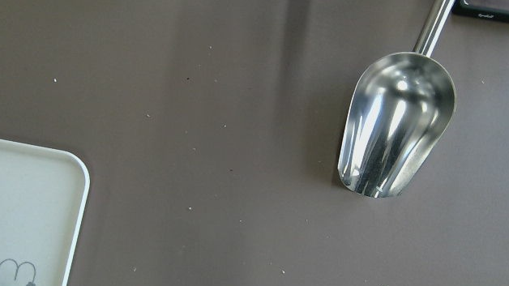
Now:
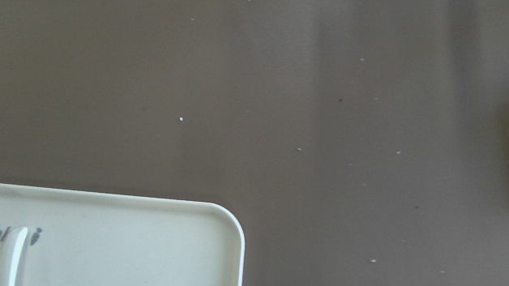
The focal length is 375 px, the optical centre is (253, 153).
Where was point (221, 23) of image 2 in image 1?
[100, 2]
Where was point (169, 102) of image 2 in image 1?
[47, 64]
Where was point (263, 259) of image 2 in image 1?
[105, 201]
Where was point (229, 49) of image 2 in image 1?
[103, 24]
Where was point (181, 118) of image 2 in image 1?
[55, 80]
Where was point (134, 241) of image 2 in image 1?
[2, 176]
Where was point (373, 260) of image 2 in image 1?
[190, 207]
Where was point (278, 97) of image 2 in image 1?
[137, 70]
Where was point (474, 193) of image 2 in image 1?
[278, 164]
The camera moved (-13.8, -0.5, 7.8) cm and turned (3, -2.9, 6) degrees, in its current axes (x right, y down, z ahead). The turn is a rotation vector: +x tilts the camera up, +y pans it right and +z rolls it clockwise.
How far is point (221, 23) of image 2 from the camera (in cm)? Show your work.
Match in image 1: (100, 2)
Lens distortion: small
With the camera's turn undone = (100, 2) rotated by (-3, 2.9, -6) degrees = (111, 42)
Shift in x = 111 - 221 = -110 px
Pixels from centre = 111 - 253 = -142 px
Depth = (focal length × move right - pixels from centre × move ahead) / shift = (375 × (-13.8) - (-142) × 7.8) / (-110) = (-5175 - (-1107.6)) / (-110) = -4067.4 / (-110) = 37.0 cm
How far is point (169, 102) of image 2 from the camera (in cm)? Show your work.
Match in image 1: (47, 64)
Lens distortion: small
With the camera's turn undone = (47, 64) rotated by (-3, 2.9, -6) degrees = (66, 107)
Shift in x = 66 - 169 = -103 px
Pixels from centre = 66 - 253 = -187 px
Depth = (focal length × move right - pixels from centre × move ahead) / shift = (375 × (-13.8) - (-187) × 7.8) / (-103) = (-5175 - (-1458.6)) / (-103) = -3716.4 / (-103) = 36.1 cm
